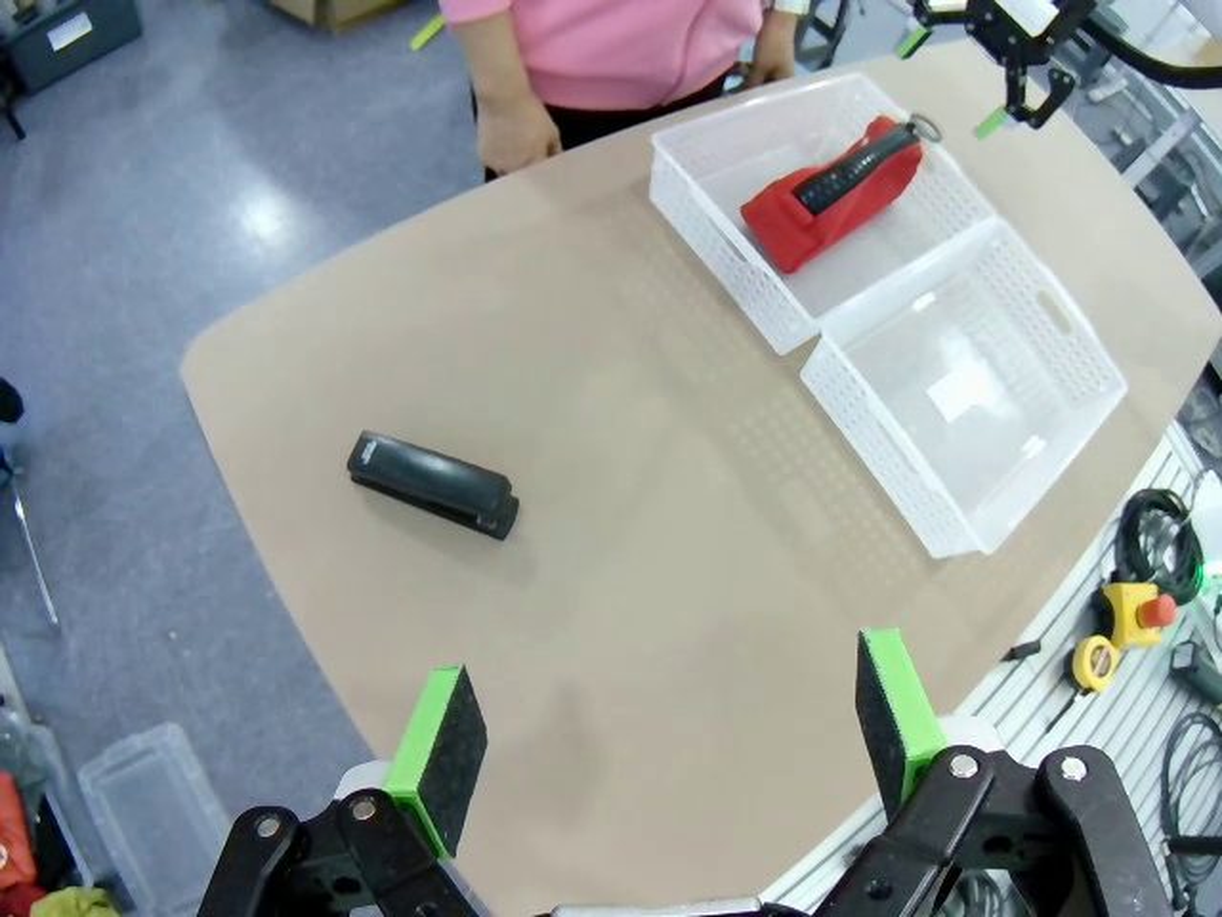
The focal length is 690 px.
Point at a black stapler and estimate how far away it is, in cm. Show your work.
Pixel: (461, 491)
Edges: (354, 449), (516, 513)
Apparent span = sqrt((516 - 354)**2 + (513 - 449)**2) = 174 px
Real span ~ 11.9 cm
Depth = focal length * real span / apparent span = 690 * 11.9 / 174 = 47.2 cm
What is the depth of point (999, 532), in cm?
46.8
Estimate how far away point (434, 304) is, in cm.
53.3
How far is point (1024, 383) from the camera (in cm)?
61.0
